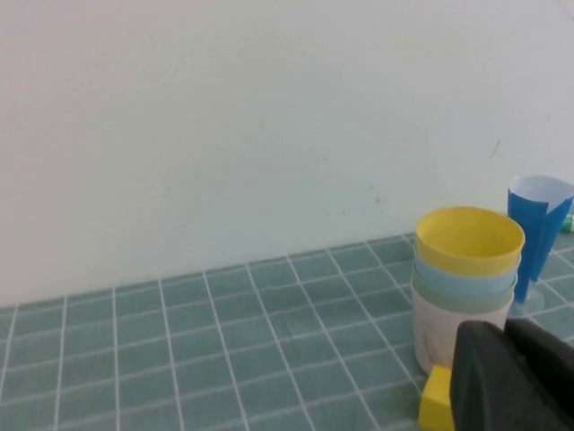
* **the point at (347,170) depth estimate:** 62.7 centimeters
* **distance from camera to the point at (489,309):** 41.4 centimeters
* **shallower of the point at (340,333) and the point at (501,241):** the point at (501,241)
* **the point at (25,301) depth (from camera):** 59.4 centimeters
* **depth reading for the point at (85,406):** 46.3 centimeters
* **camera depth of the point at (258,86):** 54.7 centimeters
